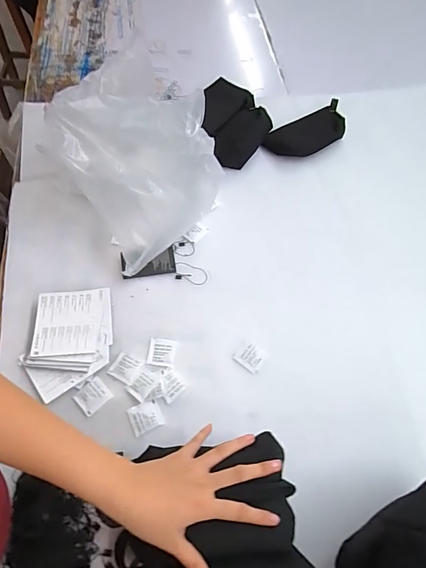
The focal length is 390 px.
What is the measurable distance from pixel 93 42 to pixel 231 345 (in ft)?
2.886

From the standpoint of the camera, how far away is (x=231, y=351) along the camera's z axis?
600 mm

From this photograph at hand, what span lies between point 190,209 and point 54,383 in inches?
12.96

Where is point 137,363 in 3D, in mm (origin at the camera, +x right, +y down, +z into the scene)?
(-112, 117, 574)

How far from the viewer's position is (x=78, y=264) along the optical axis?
684mm

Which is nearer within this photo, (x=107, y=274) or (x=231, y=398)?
(x=231, y=398)

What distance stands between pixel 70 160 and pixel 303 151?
1.578 feet

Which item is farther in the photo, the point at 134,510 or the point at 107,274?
the point at 107,274

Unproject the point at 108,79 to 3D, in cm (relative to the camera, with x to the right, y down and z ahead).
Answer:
(-17.8, -35.1, 66.6)

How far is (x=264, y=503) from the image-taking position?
0.430 m

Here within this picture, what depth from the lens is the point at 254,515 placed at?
1.338 ft

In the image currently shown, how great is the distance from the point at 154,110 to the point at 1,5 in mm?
1524

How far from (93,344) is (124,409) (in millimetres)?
102

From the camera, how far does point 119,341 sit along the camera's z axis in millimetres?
592

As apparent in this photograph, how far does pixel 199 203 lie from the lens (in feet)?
2.050

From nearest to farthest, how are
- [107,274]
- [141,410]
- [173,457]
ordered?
[173,457] → [141,410] → [107,274]

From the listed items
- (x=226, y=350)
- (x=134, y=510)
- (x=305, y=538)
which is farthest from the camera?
(x=226, y=350)

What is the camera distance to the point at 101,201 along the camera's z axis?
0.624 metres

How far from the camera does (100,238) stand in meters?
0.693

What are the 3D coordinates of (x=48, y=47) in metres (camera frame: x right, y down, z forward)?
(-0.400, -0.577, 0.948)

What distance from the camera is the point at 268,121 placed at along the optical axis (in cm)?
84.9

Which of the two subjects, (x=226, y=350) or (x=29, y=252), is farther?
(x=29, y=252)

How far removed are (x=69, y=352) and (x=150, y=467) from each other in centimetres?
22.4
